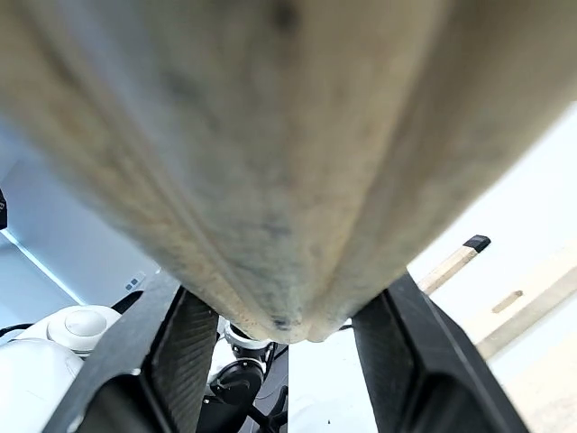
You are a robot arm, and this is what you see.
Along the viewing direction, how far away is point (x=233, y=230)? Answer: 61 mm
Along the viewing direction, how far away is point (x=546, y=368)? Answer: 212 mm
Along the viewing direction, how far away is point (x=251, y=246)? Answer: 62 mm
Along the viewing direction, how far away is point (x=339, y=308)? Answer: 72 mm
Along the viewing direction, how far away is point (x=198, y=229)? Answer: 61 mm
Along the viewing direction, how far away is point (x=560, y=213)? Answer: 324 mm
